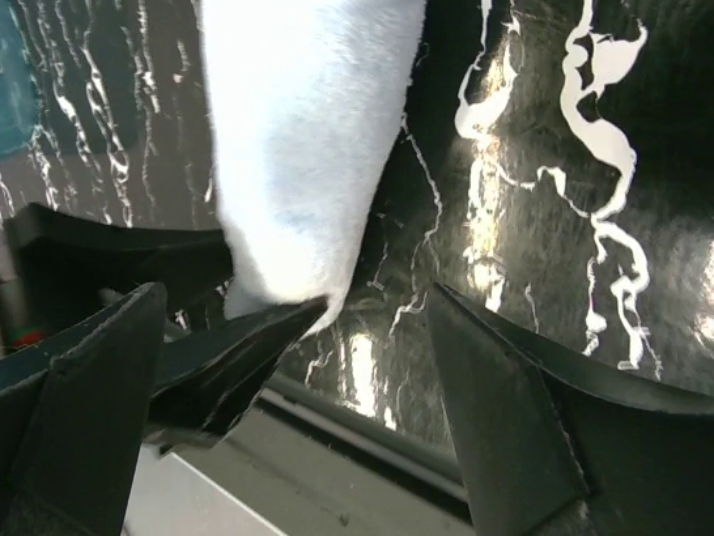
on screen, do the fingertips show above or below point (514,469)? above
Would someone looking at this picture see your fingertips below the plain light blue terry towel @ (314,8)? yes
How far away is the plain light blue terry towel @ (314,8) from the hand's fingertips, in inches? 3.4
